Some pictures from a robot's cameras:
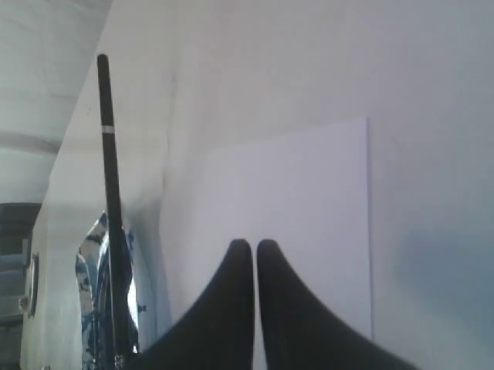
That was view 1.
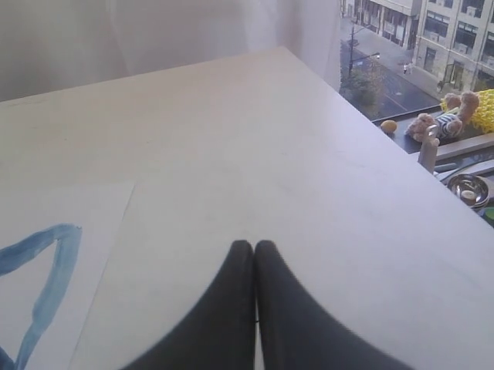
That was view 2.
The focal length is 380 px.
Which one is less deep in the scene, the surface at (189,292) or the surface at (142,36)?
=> It looks like the surface at (189,292) is nearer.
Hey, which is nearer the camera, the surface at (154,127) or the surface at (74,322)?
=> The surface at (74,322) is nearer.
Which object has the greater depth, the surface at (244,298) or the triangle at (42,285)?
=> Looks like the triangle at (42,285).
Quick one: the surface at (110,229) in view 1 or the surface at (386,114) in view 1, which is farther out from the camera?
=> The farther one is the surface at (110,229) in view 1.
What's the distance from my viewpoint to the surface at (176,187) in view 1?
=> Approximately 28.6 centimeters.
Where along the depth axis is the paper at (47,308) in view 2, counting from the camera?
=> Close to 30.8 centimeters.
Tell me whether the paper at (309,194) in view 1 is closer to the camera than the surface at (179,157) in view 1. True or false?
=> true
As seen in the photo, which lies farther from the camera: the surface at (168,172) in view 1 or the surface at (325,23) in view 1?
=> Looks like the surface at (168,172) in view 1.
